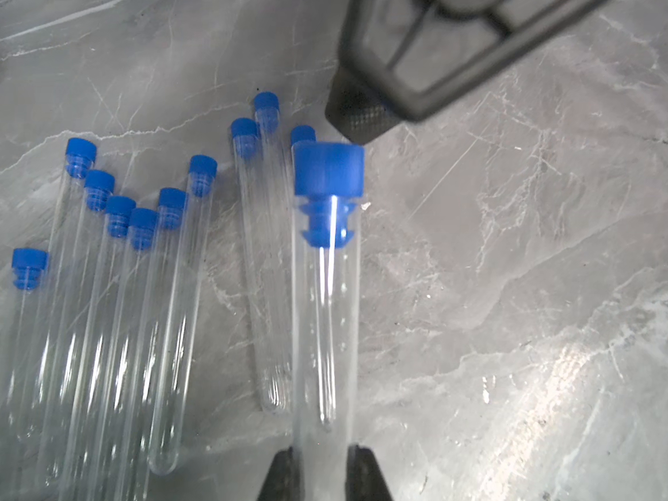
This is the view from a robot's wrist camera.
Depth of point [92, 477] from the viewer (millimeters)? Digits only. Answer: 193
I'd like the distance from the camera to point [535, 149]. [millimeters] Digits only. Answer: 234
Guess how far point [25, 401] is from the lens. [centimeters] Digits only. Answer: 20.5
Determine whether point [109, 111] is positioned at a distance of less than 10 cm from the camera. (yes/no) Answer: no
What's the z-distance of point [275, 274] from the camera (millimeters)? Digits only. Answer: 218
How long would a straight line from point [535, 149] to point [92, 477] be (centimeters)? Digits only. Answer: 29.5
